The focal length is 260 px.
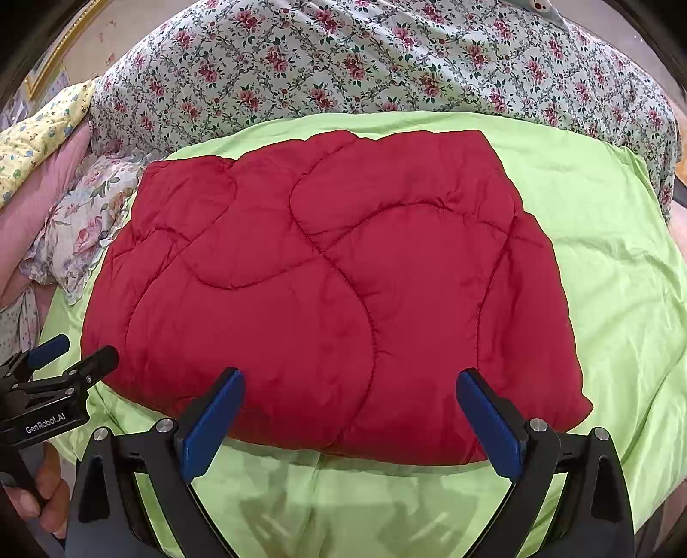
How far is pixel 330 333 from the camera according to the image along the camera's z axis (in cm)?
14.4

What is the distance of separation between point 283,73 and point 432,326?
513mm

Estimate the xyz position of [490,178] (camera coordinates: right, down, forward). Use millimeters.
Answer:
(126, -102, 193)

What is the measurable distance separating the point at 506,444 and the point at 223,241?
20.5 centimetres

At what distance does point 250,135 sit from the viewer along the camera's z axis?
1.392ft

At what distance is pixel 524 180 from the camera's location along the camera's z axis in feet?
0.97

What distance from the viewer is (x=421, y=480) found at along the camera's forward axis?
155 millimetres

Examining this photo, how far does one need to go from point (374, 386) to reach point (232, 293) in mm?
103

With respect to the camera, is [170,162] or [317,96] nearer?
[170,162]

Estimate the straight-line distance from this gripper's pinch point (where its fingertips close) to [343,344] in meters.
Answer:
0.02

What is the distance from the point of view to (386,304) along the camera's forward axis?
0.486 ft

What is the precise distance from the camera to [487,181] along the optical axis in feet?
0.63

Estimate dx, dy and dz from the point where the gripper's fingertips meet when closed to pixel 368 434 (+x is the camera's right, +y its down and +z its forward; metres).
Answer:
(0.010, 0.041, 0.000)

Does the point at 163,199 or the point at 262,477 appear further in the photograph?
the point at 163,199

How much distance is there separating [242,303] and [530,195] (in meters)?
0.37

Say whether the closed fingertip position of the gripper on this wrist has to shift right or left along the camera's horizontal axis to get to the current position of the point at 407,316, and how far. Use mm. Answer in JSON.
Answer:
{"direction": "right", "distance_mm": 32}

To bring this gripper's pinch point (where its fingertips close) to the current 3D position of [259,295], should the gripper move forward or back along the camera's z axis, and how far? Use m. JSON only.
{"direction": "forward", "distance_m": 0.026}

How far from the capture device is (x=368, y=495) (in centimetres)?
15.9

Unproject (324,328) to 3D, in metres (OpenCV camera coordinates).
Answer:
(-0.013, 0.019, 0.145)

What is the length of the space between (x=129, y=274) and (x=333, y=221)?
203mm

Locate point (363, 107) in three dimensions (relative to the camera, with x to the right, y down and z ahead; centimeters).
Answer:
(3.0, -37.0, 42.8)

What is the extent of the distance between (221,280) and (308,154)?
14.8 cm

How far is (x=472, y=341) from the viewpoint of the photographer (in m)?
0.14

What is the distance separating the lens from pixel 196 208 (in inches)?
8.25

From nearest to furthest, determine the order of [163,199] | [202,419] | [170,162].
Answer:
[202,419]
[163,199]
[170,162]

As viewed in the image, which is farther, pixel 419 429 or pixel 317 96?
pixel 317 96

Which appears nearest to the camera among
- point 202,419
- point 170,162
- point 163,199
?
point 202,419
